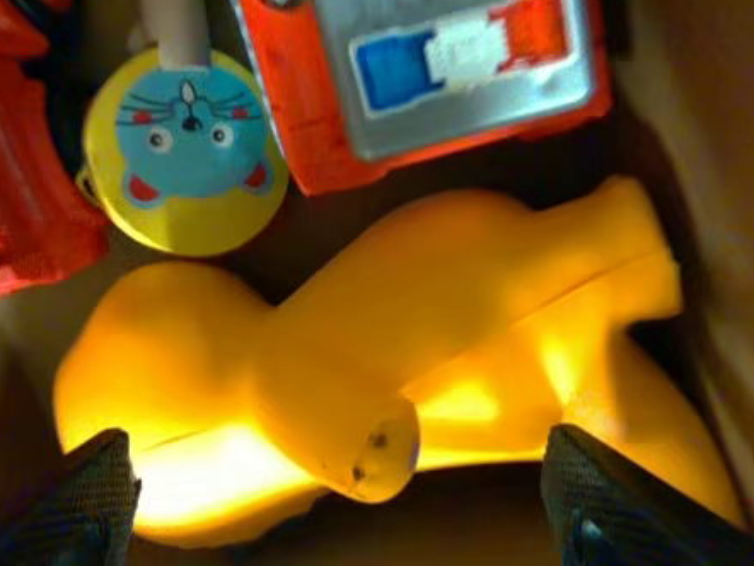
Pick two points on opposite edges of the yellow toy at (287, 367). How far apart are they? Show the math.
Physical span ≈ 12.4 cm
Opposite edges: (57, 378), (640, 352)
Apparent span = √((640 − 57)² + (378 − 352)²) = 584 px
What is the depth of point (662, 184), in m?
0.10
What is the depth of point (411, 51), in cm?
6.6
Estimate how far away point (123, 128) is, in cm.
12.4
